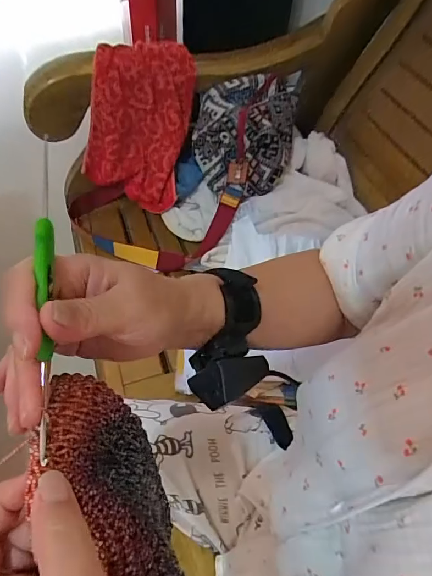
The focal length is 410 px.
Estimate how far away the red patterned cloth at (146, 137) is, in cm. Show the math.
Edges: (167, 40), (149, 212)
Real size: about 34.2 cm
Size in pixels = sqrt((167 - 149)^2 + (212 - 40)^2) = 173 px
Distance = focal length * real size / size in pixels = 410 * 34.2 / 173 = 81.1 cm
